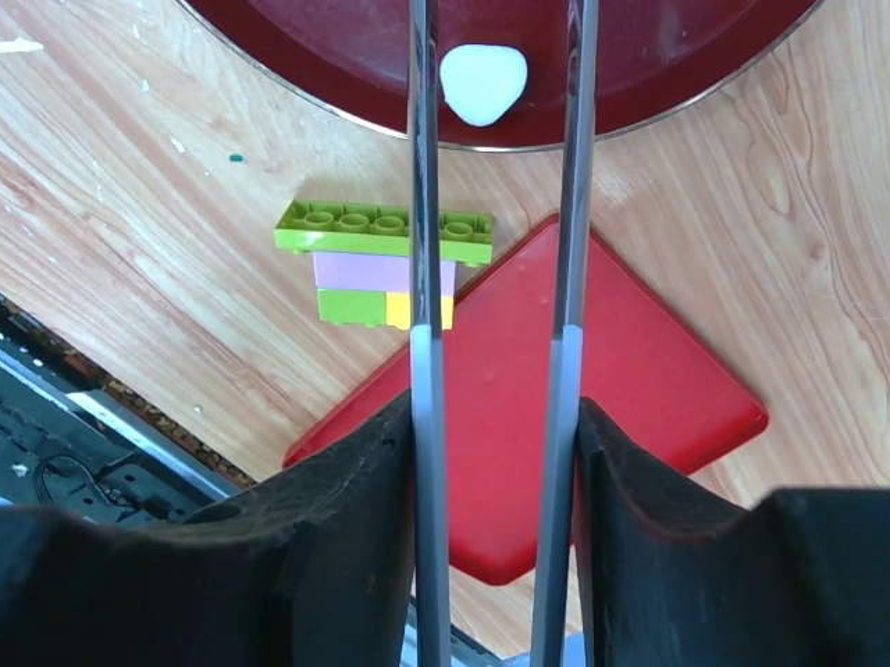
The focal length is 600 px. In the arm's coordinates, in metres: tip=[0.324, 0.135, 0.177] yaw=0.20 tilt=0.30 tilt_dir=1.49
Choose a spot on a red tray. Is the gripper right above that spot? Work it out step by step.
Red tray: at (659, 382)
Where the gripper would land: (483, 178)
Gap right in the image ≈ 0.100 m
Gap up in the image ≈ -0.131 m
Image right, in the arm's axes = (cos(yaw), sin(yaw)) = (cos(0.20), sin(0.20)) = (0.980, 0.199)
Image up, in the arm's axes = (-sin(yaw), cos(yaw)) = (-0.199, 0.980)
Move = gap right × image right + gap up × image up = 0.100 × (0.980, 0.199) + (-0.131) × (-0.199, 0.980) = (0.124, -0.108) m
Target = tip + move = (0.324, 0.135) + (0.124, -0.108) = (0.448, 0.027) m
Length of the move = √(0.124² + (-0.108)²) = 0.164 m
Lined up (within 0.02 m)? 0.164 ≥ 0.02, so no
